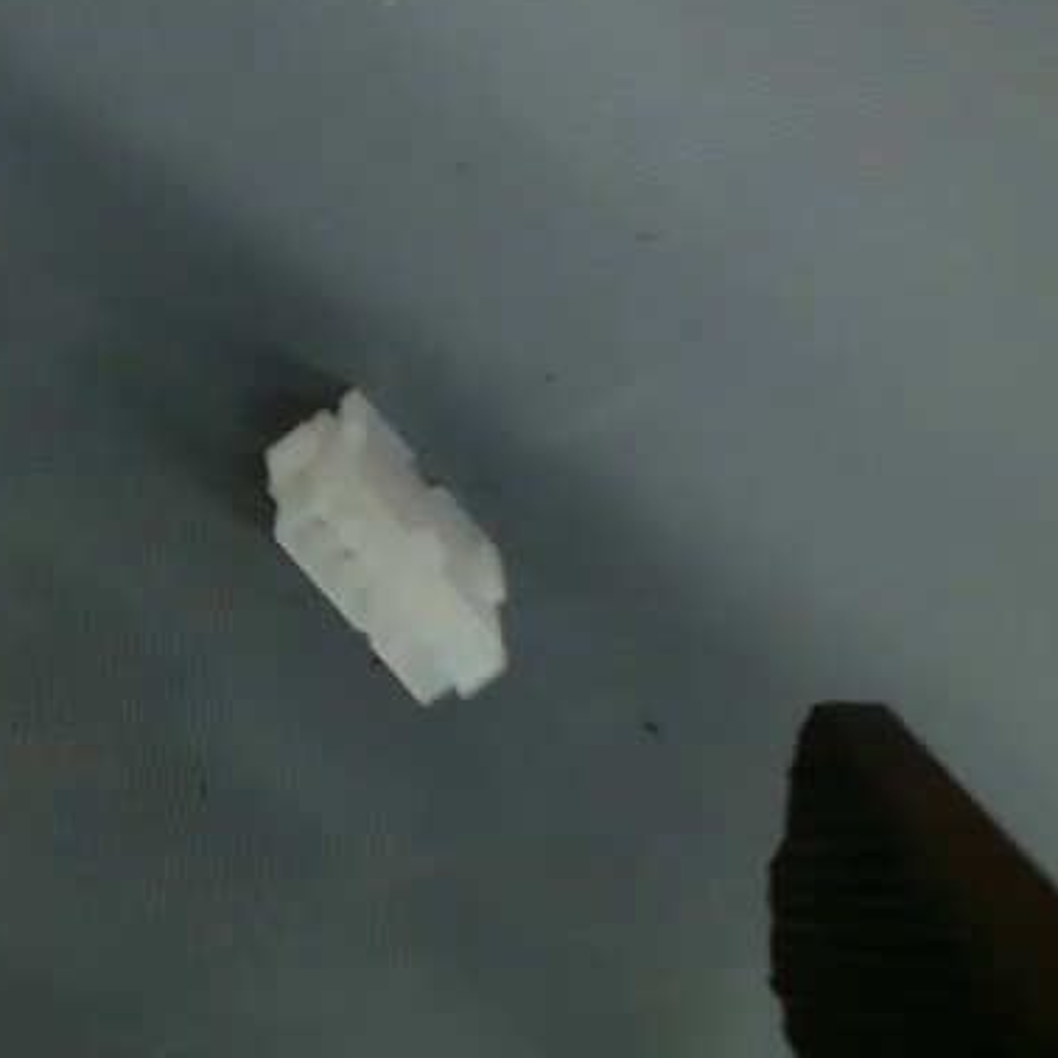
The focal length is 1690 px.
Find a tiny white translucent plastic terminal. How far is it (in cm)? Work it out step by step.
Location: (390, 547)
Opposite edges: (288, 431), (500, 677)
Size in pixels = sqrt((500 - 288)**2 + (677 - 431)**2) = 325 px
True size ~ 3.1 cm
Depth = focal length * true size / size in pixels = 1690 * 3.1 / 325 = 16.1 cm
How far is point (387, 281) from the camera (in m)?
0.163
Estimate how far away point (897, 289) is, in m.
0.165
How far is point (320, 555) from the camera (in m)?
0.164
